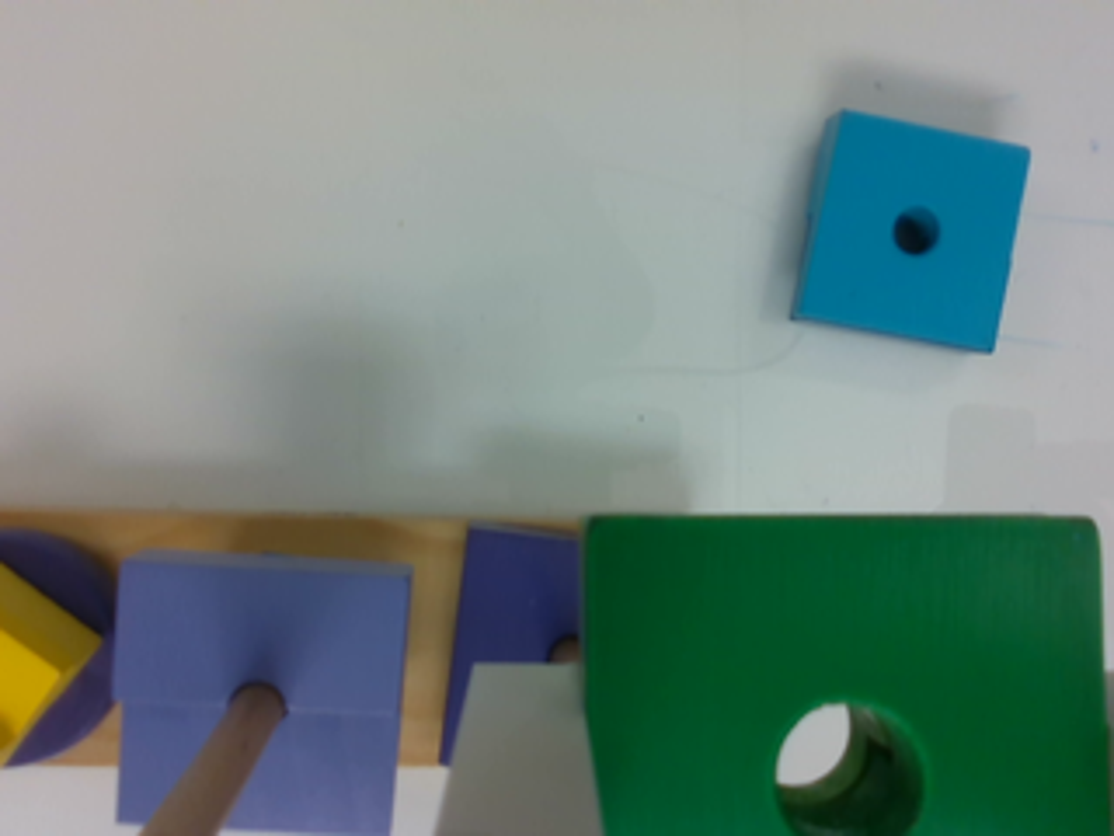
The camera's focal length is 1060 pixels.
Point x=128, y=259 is 0 centimeters above the work surface.
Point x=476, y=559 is 4 centimeters above the work surface.
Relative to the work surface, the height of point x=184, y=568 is 9 centimeters.
